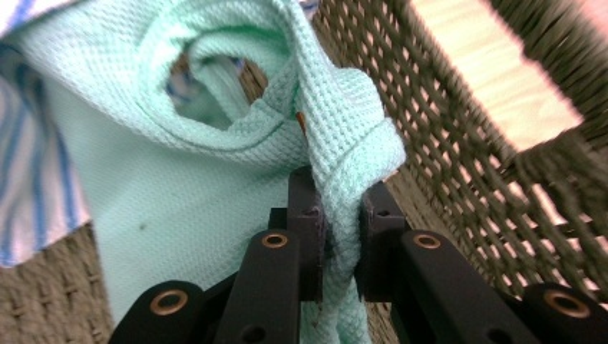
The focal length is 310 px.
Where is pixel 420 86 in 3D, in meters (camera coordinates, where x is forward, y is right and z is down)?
(0.155, 0.058, -0.043)

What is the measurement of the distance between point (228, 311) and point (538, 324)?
53 millimetres

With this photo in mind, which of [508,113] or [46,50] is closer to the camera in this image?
[46,50]

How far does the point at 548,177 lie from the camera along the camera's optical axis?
4.44 inches

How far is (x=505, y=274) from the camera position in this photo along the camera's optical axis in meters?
0.161

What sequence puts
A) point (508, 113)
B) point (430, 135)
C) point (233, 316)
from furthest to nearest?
point (508, 113), point (430, 135), point (233, 316)

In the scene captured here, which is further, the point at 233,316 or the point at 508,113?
the point at 508,113

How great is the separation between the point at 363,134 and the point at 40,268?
0.543ft

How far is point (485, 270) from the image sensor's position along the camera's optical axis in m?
0.175

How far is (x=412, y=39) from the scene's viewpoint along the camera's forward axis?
146mm

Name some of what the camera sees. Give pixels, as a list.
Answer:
- blue-and-white striped cloth [32, 188]
- mint-green knit cloth [217, 144]

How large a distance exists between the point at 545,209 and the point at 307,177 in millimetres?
97

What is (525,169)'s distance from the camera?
0.394 feet

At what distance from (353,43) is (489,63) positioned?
118mm

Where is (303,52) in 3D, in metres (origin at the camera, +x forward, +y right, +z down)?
(0.092, 0.000, -0.035)

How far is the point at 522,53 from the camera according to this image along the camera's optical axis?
0.331 ft

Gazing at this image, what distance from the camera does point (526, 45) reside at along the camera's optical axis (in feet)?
0.322

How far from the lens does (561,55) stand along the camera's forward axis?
9.2 centimetres
